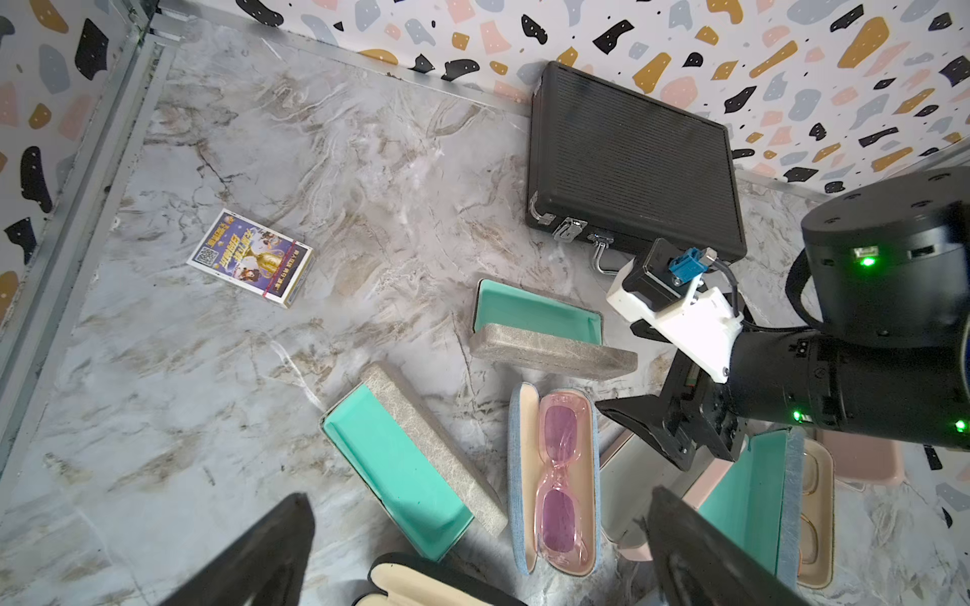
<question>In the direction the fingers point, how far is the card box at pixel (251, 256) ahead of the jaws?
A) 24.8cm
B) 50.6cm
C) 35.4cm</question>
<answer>A</answer>
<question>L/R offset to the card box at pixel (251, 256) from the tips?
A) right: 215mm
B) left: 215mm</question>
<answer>B</answer>
